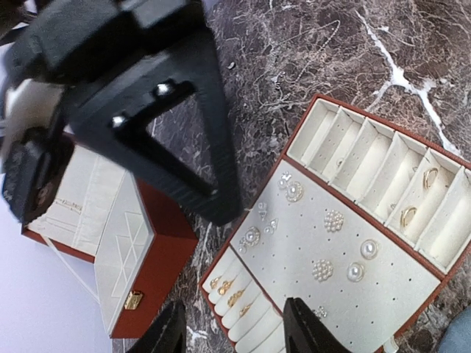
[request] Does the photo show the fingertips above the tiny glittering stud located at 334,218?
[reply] no
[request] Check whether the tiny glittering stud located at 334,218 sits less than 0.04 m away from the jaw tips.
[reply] no
